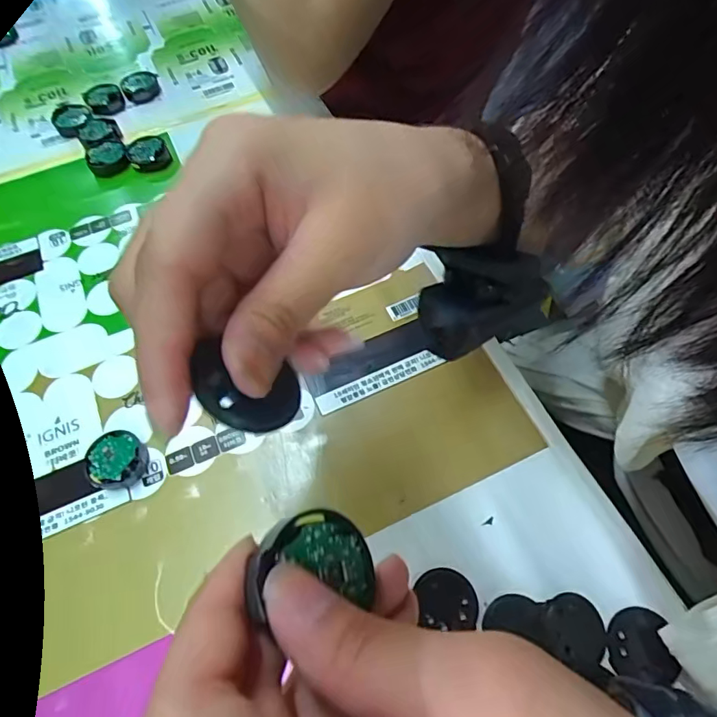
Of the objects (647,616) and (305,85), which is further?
(305,85)

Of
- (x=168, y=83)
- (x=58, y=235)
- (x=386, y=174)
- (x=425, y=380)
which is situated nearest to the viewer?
(x=386, y=174)

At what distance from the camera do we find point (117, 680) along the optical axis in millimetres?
221

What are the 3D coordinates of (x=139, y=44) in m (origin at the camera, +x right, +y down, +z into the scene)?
(-0.207, -0.297, 0.471)

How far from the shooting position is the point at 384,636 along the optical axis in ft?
0.308

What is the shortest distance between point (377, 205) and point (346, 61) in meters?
0.281

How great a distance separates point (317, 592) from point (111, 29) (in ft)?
1.872

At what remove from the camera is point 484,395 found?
0.927ft

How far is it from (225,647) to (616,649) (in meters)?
0.197

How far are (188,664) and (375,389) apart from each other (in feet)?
0.659

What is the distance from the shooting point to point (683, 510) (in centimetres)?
26.4

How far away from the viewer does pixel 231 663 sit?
0.091 metres

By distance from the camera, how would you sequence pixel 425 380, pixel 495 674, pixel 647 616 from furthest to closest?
pixel 425 380, pixel 647 616, pixel 495 674

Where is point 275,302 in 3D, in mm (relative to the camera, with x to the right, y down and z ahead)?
(-21, -14, 125)

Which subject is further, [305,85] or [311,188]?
[305,85]

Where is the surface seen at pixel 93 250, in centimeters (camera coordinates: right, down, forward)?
(-18.3, -7.4, 34.3)

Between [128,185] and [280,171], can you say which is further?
[128,185]

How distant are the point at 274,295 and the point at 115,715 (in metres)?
0.209

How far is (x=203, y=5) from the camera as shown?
49.3 centimetres

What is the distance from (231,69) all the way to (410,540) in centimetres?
42.1

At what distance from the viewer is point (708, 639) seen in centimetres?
18.3

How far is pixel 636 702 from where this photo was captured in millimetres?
138

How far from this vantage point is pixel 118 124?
40.2 cm
